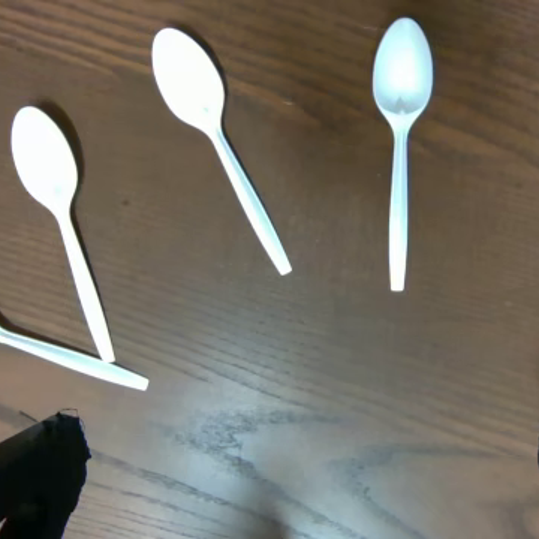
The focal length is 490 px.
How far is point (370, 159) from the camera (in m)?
0.314
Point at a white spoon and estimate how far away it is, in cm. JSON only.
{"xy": [42, 154], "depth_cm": 30.6}
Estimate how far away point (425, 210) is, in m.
0.315
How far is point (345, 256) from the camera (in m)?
0.316
